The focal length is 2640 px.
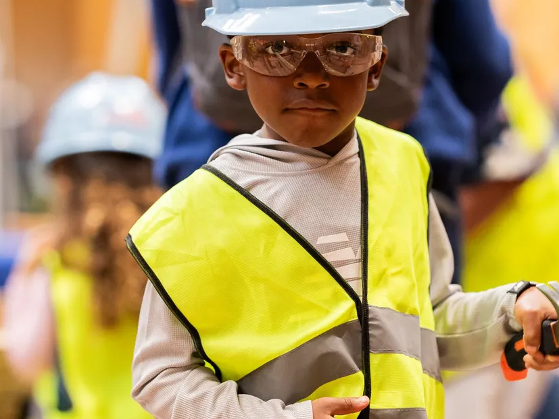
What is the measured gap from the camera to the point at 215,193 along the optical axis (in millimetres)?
3467

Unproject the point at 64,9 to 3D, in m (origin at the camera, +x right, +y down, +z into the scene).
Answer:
(-2.17, -2.01, 26.66)

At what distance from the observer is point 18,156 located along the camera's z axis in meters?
22.9

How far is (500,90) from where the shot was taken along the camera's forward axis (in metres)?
5.42

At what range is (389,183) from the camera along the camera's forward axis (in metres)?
3.68

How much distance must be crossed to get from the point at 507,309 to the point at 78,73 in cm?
2298

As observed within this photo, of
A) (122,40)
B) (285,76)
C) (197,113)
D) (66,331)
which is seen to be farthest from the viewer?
(122,40)

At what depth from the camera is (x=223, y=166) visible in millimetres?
3578

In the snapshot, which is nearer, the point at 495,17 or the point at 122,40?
the point at 495,17

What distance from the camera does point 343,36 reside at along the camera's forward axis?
341cm

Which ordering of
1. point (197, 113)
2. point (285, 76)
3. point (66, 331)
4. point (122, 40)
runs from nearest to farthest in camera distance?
point (285, 76)
point (197, 113)
point (66, 331)
point (122, 40)

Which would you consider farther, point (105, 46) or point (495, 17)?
point (105, 46)

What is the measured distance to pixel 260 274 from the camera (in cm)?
343

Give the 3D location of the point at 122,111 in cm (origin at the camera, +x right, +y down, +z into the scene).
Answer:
(-39, -24, 653)

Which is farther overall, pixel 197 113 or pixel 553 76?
pixel 553 76

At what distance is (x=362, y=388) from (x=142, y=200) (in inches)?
101

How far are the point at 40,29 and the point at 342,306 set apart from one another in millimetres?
23269

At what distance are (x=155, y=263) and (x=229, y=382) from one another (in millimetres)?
182

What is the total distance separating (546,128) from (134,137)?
146 cm

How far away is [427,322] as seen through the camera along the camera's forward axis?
3.69 m

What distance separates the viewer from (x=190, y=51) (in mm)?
4444

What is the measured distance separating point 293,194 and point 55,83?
23330 millimetres

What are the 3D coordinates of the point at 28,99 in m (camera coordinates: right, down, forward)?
(-2.49, -1.10, 26.26)
